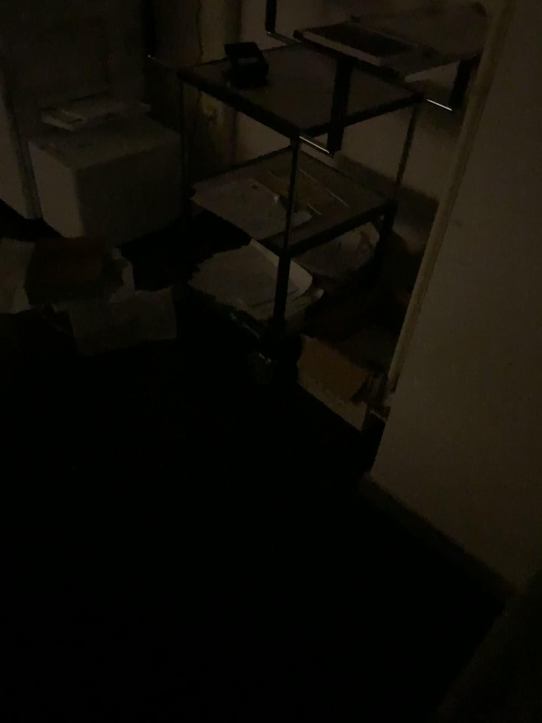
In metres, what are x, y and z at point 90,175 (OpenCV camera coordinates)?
(-0.70, -0.70, 2.35)

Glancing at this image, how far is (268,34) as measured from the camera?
2.30 meters

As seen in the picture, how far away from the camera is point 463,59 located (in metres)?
1.33

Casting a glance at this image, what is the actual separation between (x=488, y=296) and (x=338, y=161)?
1113mm

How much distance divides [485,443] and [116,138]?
193 centimetres

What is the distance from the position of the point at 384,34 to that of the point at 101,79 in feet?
5.22

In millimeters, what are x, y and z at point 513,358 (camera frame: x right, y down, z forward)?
(488, 10, 1204)

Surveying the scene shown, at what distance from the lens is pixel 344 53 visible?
123 cm

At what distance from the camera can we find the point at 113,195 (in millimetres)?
2447

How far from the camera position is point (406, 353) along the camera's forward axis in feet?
4.77

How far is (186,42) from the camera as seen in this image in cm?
257

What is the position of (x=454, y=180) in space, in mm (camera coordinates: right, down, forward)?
(373, -350, 1218)

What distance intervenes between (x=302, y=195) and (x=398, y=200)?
0.44m

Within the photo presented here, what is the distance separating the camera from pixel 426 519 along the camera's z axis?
1.66 metres

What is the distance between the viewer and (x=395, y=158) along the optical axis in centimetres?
213

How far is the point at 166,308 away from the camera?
233cm

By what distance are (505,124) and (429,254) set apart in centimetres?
35
